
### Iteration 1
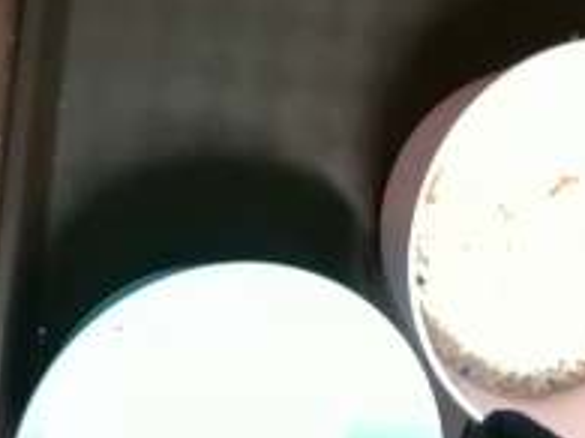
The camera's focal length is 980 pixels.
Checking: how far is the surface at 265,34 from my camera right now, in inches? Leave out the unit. 11.7
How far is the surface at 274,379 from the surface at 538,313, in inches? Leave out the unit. 3.4
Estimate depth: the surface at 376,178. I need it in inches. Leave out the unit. 12.5

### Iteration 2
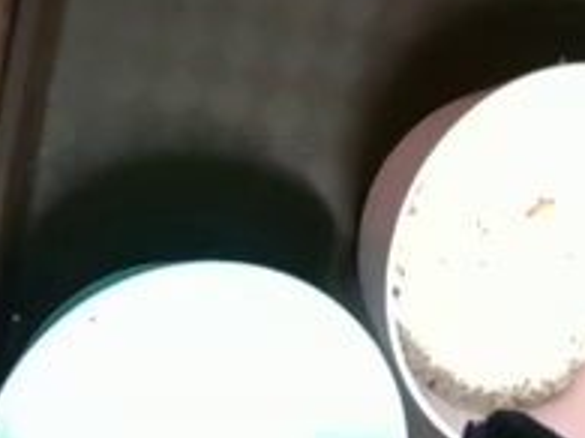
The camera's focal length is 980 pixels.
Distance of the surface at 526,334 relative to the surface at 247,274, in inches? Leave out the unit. 4.4
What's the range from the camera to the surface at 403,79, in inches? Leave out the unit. 12.5
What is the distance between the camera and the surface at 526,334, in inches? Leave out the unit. 13.1
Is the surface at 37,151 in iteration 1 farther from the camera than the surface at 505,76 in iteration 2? nope

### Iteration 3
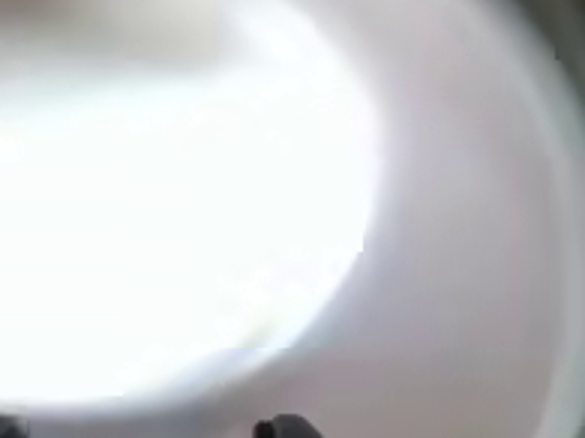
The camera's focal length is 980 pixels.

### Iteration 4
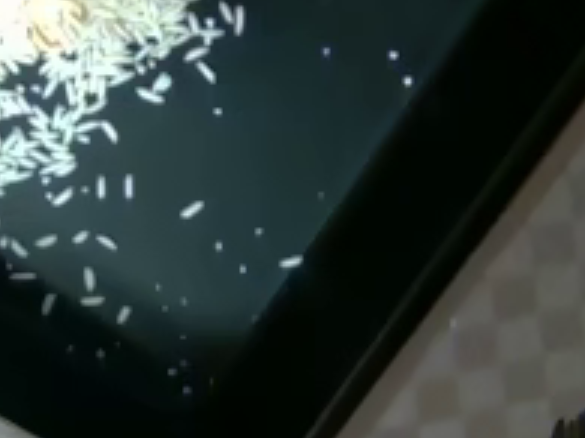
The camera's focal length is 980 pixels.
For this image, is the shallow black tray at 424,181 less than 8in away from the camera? nope
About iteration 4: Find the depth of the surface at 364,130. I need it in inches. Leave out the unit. 10.2
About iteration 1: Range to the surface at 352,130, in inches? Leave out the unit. 12.3
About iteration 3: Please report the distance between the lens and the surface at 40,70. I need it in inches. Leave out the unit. 5.5
